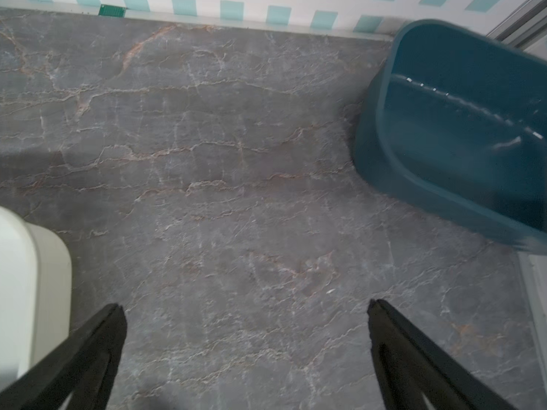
- Quick check: fingertips to the dark teal storage box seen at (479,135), along the approach axis, how far? Answer in a sentence.
- The remaining forward travel before the fingers are even with the dark teal storage box is 8.8 inches.
- What's the planar correction from the current tool axis to the dark teal storage box? Answer in a sentence.
- The lateral and vertical move bringing the gripper in line with the dark teal storage box is 10.8 inches right and 0.1 inches up.
